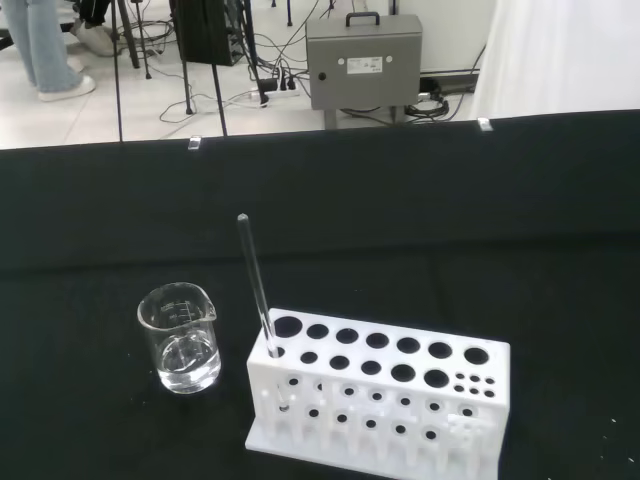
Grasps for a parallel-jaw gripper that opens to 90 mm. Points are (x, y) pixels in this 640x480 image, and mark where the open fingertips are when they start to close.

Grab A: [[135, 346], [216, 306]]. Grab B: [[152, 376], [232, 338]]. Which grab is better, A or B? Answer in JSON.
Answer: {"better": "A", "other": "slips"}

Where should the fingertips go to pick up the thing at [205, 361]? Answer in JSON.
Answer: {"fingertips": [[133, 339], [223, 313]]}

